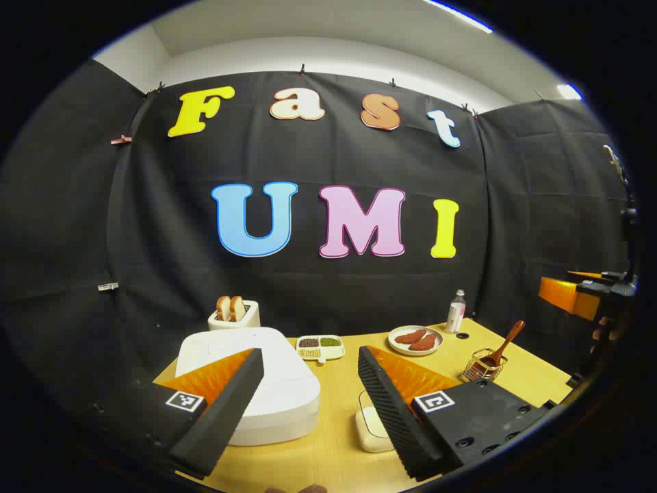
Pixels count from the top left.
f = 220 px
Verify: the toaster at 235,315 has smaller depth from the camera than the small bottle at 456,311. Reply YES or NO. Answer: YES
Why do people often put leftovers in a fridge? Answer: The cold slows the growth of germs, so the food stays fresh for longer.
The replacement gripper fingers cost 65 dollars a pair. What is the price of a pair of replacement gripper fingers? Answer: 65 dollars
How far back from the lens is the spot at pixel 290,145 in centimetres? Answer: 78.8
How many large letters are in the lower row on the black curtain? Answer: There are three large letters in the lower row.
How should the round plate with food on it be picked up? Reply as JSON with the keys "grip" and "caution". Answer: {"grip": "hold it by the rim", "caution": "keep it level so the food doesn't slide off"}
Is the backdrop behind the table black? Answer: Yes, the backdrop behind the table is black.
